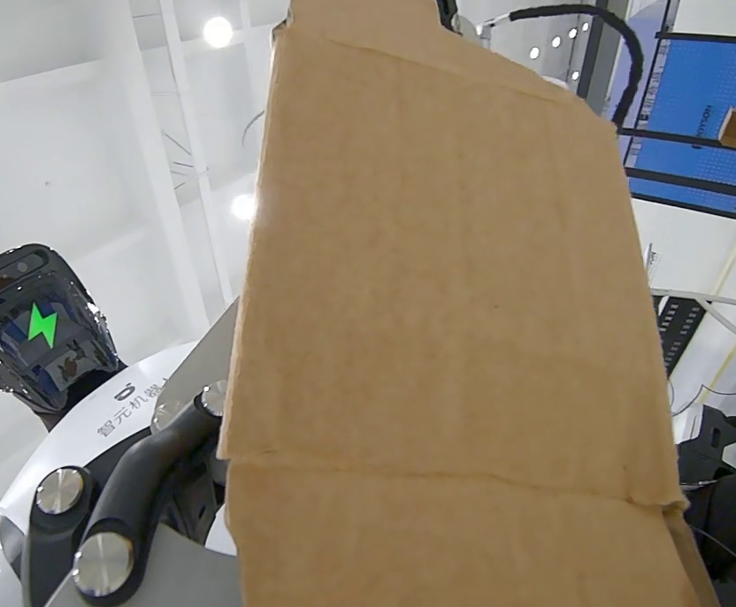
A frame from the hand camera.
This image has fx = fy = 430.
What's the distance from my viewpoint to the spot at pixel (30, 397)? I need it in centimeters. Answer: ~42.3cm
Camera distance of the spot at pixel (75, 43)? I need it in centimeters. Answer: ~229.6cm
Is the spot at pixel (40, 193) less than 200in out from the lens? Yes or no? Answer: yes
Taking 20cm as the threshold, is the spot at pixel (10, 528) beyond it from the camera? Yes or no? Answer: yes
